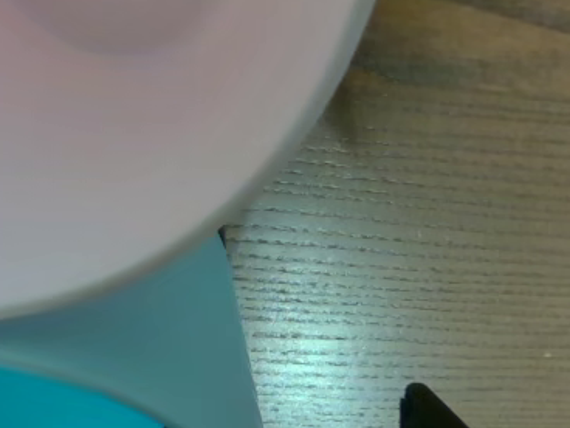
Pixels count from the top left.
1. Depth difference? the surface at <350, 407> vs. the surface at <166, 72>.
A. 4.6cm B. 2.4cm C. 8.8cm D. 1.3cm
A. 4.6cm
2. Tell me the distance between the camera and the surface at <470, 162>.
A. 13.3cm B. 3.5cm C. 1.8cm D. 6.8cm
A. 13.3cm
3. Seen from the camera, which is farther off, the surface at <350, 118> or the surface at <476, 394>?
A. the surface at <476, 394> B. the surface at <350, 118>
A. the surface at <476, 394>
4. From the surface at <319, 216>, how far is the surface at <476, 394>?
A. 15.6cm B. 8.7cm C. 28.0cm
B. 8.7cm
